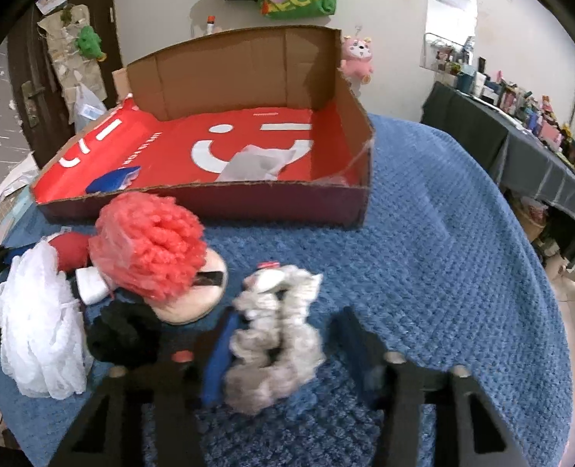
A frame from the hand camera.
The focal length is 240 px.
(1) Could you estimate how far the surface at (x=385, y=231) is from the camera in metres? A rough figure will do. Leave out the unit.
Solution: 0.16
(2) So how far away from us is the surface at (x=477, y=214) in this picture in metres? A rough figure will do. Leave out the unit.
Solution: 0.17
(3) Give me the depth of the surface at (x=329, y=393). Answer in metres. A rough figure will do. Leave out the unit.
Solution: 0.09
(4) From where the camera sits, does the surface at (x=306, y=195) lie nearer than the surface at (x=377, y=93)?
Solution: Yes
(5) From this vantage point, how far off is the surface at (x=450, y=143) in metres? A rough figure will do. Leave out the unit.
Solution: 0.29
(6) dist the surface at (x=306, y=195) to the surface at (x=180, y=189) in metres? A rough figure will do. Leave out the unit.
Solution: 0.08
